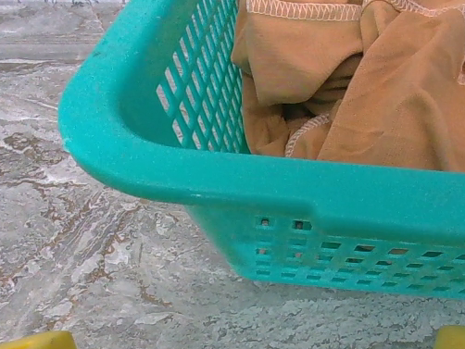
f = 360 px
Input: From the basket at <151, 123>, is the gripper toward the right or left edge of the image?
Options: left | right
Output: right
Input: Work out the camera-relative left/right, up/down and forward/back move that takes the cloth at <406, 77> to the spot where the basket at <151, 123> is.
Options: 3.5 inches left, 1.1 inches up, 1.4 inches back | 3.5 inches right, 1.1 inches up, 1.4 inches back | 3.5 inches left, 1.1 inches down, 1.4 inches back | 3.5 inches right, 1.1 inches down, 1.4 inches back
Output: 3.5 inches left, 1.1 inches down, 1.4 inches back
